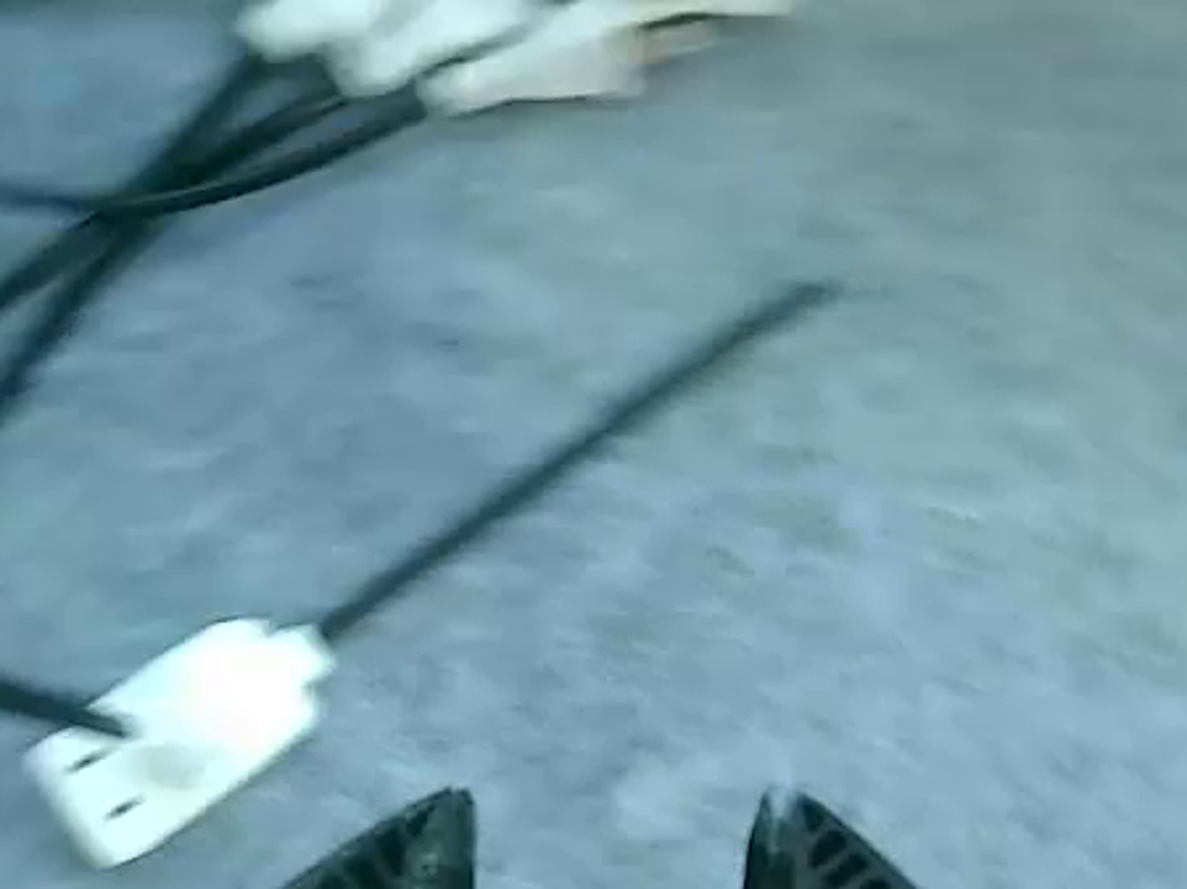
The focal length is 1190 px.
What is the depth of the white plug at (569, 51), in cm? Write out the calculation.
True size ≈ 4.0 cm
Edges: (457, 63), (640, 44)
Size in the image = sqrt((640 - 457)^2 + (63 - 44)^2) = 184 px
Distance from the camera = focal length * true size / size in the image = 1190 * 4.0 / 184 = 25.9 cm
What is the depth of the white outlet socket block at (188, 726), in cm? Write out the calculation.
True size ≈ 3.1 cm
Edges: (146, 668), (234, 790)
Size in the image = sqrt((234 - 146)^2 + (790 - 668)^2) = 150 px
Distance from the camera = focal length * true size / size in the image = 1190 * 3.1 / 150 = 24.6 cm
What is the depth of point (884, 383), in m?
0.260
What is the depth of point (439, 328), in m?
0.257
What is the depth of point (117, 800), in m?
0.246
